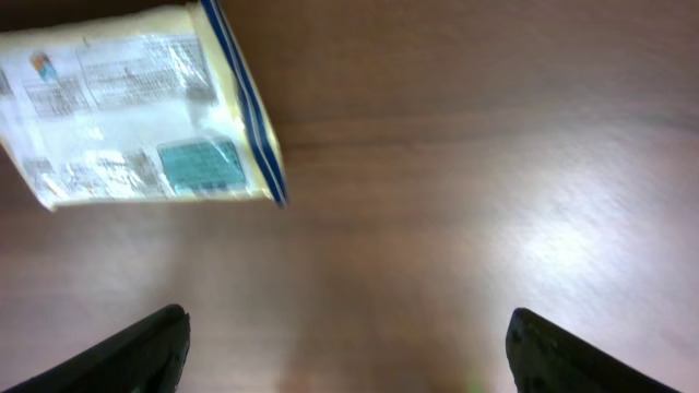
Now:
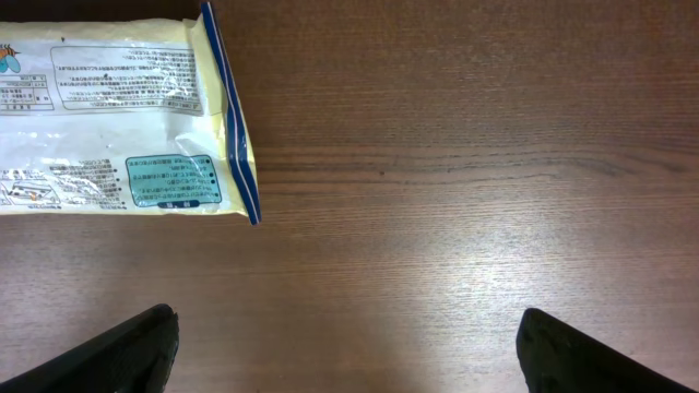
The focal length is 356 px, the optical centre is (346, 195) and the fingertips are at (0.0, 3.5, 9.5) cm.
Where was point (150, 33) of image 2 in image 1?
[157, 23]
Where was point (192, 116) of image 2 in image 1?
[209, 102]
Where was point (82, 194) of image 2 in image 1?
[126, 182]
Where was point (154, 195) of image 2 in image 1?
[186, 179]
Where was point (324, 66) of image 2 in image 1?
[338, 33]
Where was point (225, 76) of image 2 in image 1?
[233, 62]
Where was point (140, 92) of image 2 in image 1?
[160, 84]
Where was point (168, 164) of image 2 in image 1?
[195, 149]
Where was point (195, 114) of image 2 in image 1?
[211, 100]
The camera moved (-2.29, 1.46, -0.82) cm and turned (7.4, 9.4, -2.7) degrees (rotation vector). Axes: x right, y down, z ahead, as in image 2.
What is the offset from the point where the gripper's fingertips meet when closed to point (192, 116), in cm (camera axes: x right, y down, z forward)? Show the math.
In image 1: (209, 102)
Lens distortion: small
Corrected for the turn = (209, 102) rotated by (-7.4, -9.4, 2.7) degrees = (146, 136)
Shift in x = 146 - 192 = -46 px
Pixels from centre = 146 - 346 = -200 px
Depth = (focal length * move right - pixels from centre * move ahead) / shift = (356 * (-2.29) - (-200) * (-0.82)) / (-46) = (-815.24 - 164) / (-46) = -979.24 / (-46) = 21.3 cm
Right of the camera = (x - centre x) * depth / focal length = (192 - 346) * 21.3 / 356 = -9.2 cm
Down from the camera = (y - centre y) * depth / focal length = (116 - 195) * 21.3 / 356 = -4.7 cm
From the fingertips = (right, down, depth) - fingertips = (-9.2, -4.7, 21.3) - (0.0, 3.5, 9.5) = (-9.2, -8.2, 11.8) cm
Would the fingertips close on that exact spot? no
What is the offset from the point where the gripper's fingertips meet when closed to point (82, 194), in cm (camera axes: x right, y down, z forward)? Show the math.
In image 1: (126, 182)
Lens distortion: small
Corrected for the turn = (126, 182) rotated by (-7.4, -9.4, 2.7) degrees = (35, 216)
Shift in x = 35 - 82 = -47 px
Pixels from centre = 35 - 346 = -311 px
Depth = (focal length * move right - pixels from centre * move ahead) / shift = (356 * (-2.29) - (-311) * (-0.82)) / (-47) = (-815.24 - 255.02) / (-47) = -1070.26 / (-47) = 22.8 cm
Right of the camera: about -17.1 cm
Down from the camera: about 0.0 cm
From the fingertips = (right, down, depth) - fingertips = (-17.1, 0.0, 22.8) - (0.0, 3.5, 9.5) = (-17.1, -3.5, 13.3) cm
Would the fingertips close on that exact spot? no
